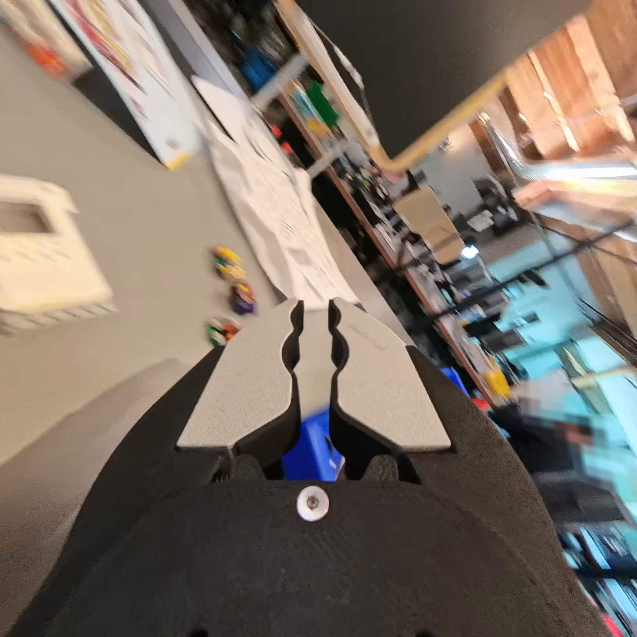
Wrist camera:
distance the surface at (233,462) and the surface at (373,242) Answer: Straight line: 1786 mm.
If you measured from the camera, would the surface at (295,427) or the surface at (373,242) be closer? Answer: The surface at (295,427) is closer to the camera.
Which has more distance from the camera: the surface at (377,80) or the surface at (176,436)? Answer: The surface at (377,80), I'd say.
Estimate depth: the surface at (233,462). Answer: 61 mm from the camera.
